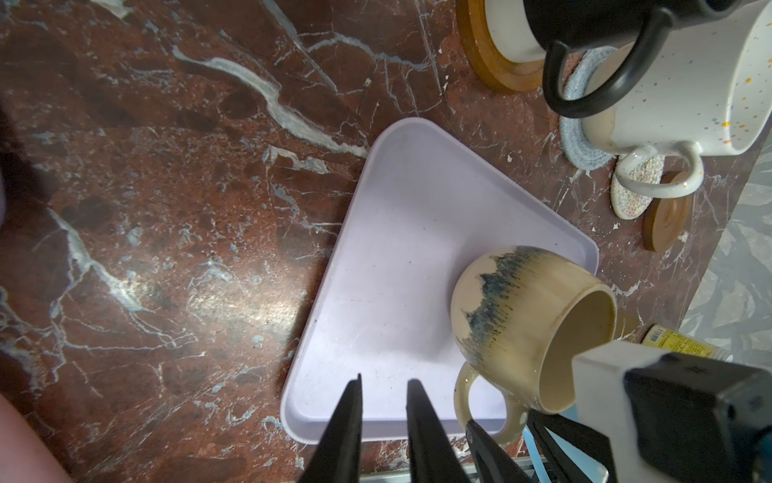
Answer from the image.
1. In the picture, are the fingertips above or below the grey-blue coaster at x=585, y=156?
below
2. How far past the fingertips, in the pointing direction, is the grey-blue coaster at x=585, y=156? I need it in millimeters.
215 mm
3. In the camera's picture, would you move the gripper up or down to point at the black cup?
up
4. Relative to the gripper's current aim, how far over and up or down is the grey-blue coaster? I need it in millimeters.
right by 205 mm, up by 36 mm
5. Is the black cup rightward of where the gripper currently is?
yes
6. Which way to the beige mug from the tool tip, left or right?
right
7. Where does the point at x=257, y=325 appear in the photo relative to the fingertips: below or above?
above
